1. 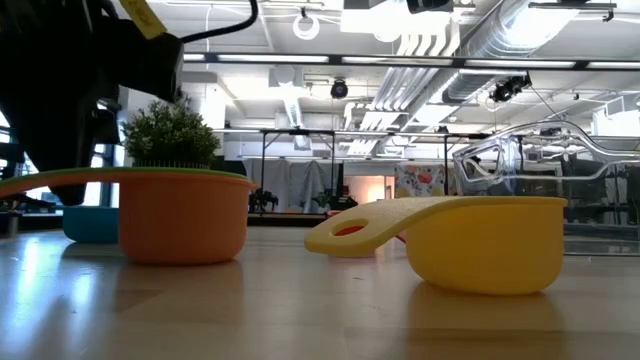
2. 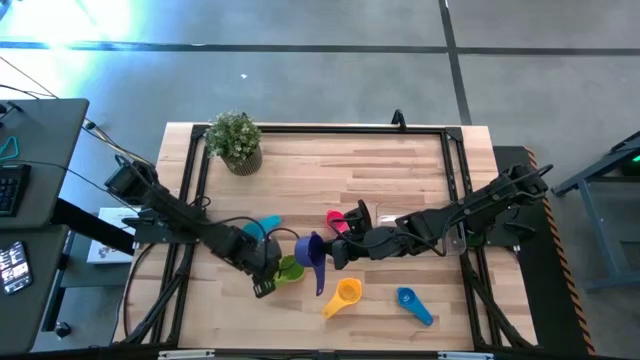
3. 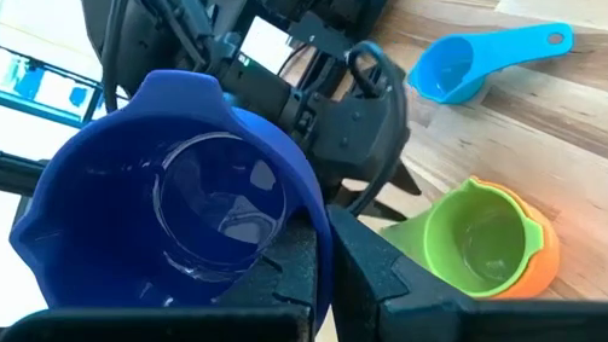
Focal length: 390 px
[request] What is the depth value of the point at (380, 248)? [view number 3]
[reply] 7.9cm
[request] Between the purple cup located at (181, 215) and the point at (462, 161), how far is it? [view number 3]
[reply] 30.8cm
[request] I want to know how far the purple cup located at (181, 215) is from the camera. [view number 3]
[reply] 14.0cm
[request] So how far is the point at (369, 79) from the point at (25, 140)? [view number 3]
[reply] 335.8cm
